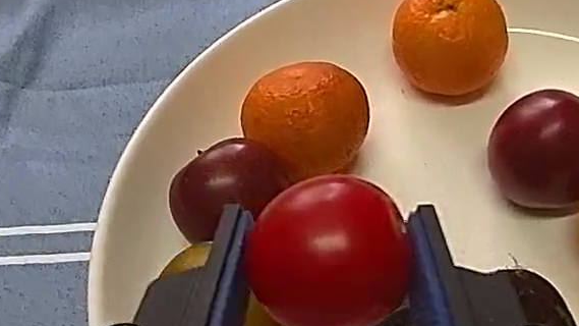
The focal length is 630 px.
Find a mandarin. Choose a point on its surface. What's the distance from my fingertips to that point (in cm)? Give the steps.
Where the fingertips would meet: at (324, 234), depth ~ 13.1 cm
Mandarin: at (303, 111), depth ~ 20.3 cm
Ahead = object depth - fingertip depth = 20.3 - 13.1 = 7.2 cm
Right of the fingertips ~ -0.7 cm
Down from the fingertips ~ -2.2 cm
Total distance = sqrt(ahead**2 + right**2 + down**2) = sqrt(7.2**2 + (-0.7)**2 + (-2.2)**2) = 7.6 cm
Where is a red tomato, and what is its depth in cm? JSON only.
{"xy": [326, 254], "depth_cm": 10.1}
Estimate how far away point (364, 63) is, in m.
0.25
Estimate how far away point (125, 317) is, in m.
0.16
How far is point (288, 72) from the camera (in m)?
0.21
